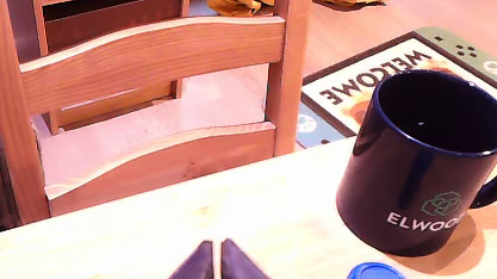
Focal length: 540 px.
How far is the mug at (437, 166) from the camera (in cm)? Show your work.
True span ≈ 12.0 cm
Edge pixels: (404, 255), (470, 82)
Span in the image = √((470 - 404)² + (255 - 82)²) = 185 px
Distance = focal length · true span / span in the image = 540 · 12.0 / 185 = 35.0 cm
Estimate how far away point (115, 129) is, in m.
1.40
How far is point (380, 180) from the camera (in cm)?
34.1
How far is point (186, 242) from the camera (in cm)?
35.0
